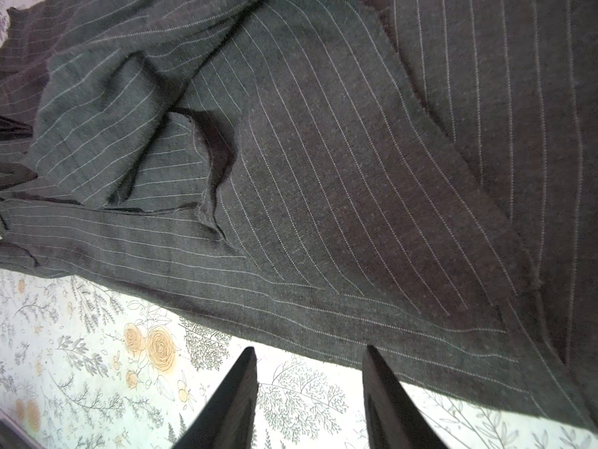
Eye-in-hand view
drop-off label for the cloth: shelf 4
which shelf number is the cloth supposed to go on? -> it should go on shelf 4.
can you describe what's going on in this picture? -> a dark pinstriped piece of cloth lies crumpled and partly folded over a pale surface with a floral pattern. two dark gripper fingers poke in from the bottom edge, and they aren't holding anything.
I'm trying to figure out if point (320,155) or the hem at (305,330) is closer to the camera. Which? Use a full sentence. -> In the depth comparison of point (320,155) and the hem at (305,330), the closer one is point (320,155).
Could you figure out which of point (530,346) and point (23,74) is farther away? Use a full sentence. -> Of the two, point (530,346) and point (23,74), the farther is point (23,74).
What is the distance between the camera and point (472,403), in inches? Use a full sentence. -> Point (472,403) sits 5.0 inches from the camera.
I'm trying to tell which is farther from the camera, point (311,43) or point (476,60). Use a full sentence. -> Measured from the camera, the farther of point (311,43) and point (476,60) is point (311,43).
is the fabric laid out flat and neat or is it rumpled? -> it's rumpled, with messy folds and creases.
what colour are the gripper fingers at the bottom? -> they're black.
